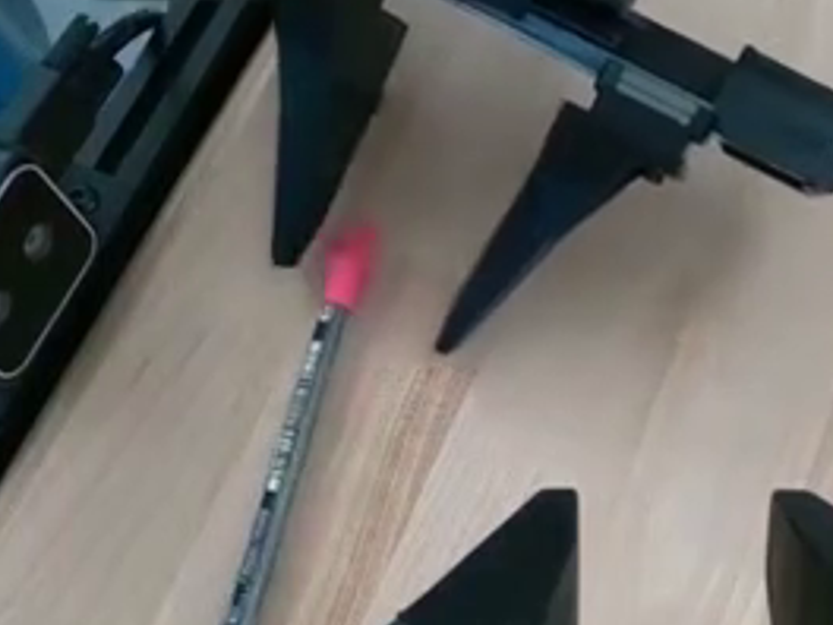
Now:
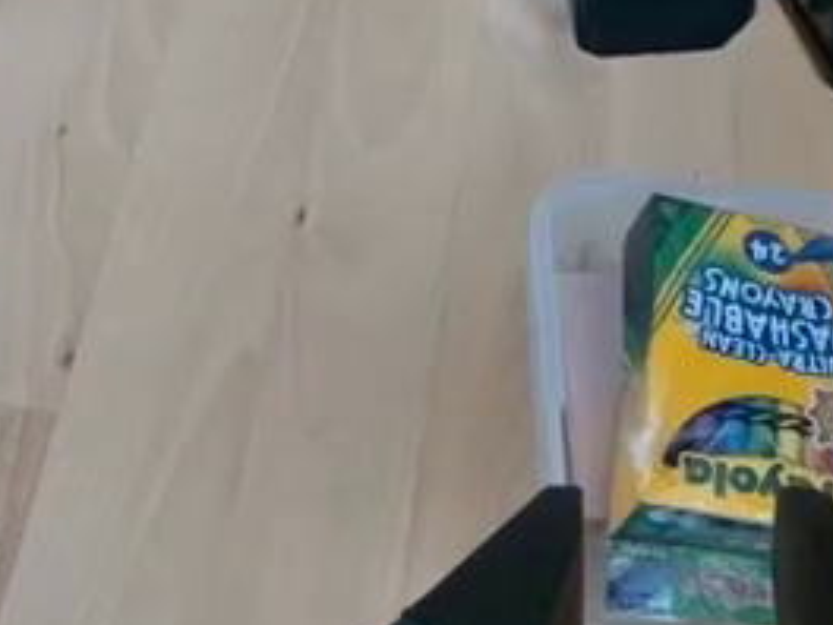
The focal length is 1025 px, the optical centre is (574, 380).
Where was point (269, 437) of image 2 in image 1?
[692, 363]
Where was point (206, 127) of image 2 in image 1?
hidden
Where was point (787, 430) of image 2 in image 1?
out of view
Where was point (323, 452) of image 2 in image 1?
[738, 390]
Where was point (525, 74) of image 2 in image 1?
out of view
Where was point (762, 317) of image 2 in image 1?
out of view
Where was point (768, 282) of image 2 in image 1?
out of view
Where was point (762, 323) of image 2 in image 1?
out of view
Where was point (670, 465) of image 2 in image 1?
out of view
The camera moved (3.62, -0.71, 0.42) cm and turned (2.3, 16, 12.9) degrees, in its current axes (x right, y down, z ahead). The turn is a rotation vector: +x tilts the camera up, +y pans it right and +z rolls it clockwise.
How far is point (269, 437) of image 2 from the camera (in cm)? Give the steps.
In image 1: (692, 363)
Lens distortion: small
Without the rotation = (692, 363) rotated by (-2.3, -16, -12.9) degrees = (404, 410)
Parallax in x = 404 − 269 = 135 px
Pixels from centre = 404 − 574 = -170 px
Depth = (focal length × move right − pixels from centre × move ahead) / parallax = (1025 × 3.62 − (-170) × 0.42) / 135 = (3710.5 − (-71.4)) / 135 = 3781.9 / 135 = 28.0 cm
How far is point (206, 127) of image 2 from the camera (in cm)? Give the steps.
In image 1: hidden, so can't triangulate
Estimated depth ≈ 30.6 cm
